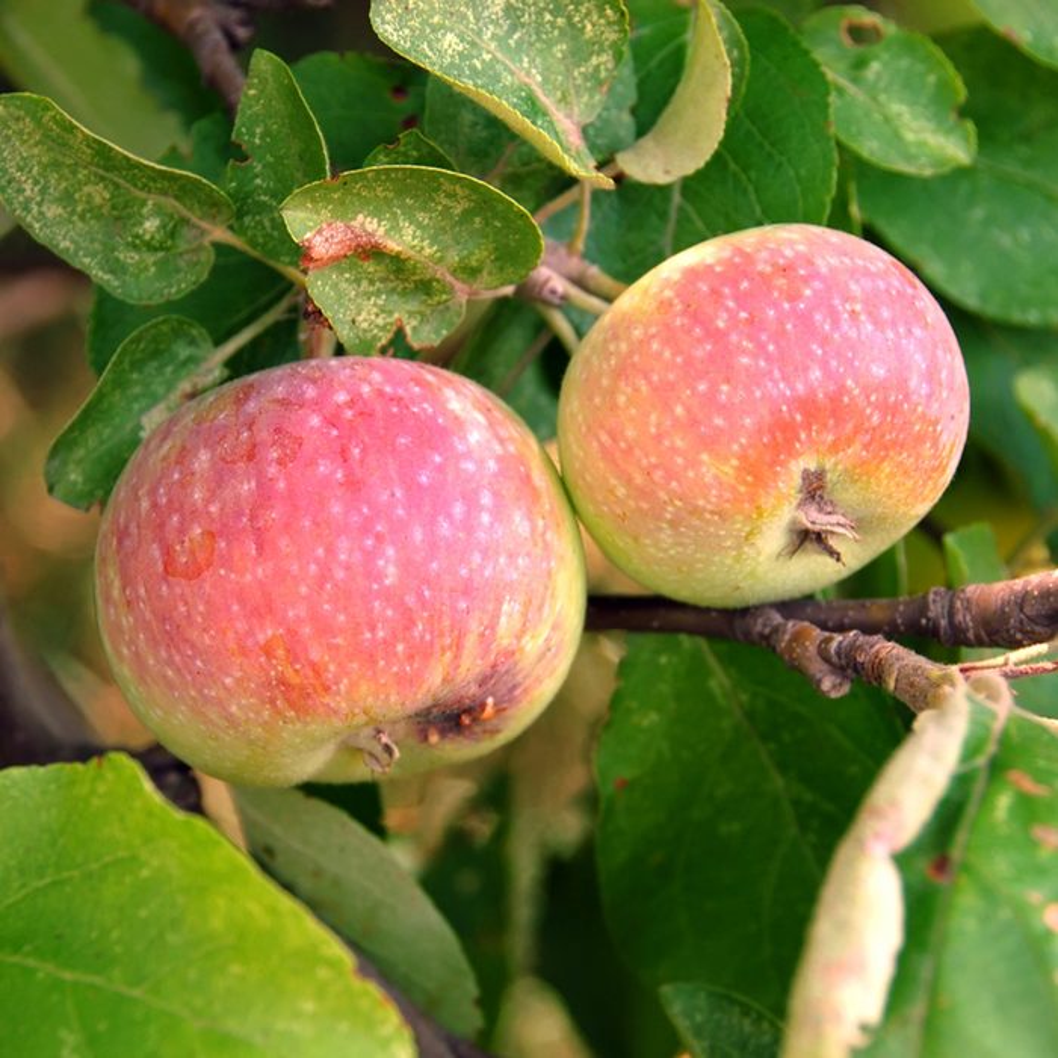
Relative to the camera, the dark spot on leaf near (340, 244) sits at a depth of 28.9 centimeters.
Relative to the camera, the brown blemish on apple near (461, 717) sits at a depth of 29.6 centimeters.
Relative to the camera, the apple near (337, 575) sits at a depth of 27.3 centimeters.
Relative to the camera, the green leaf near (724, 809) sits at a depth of 36.3 centimeters.
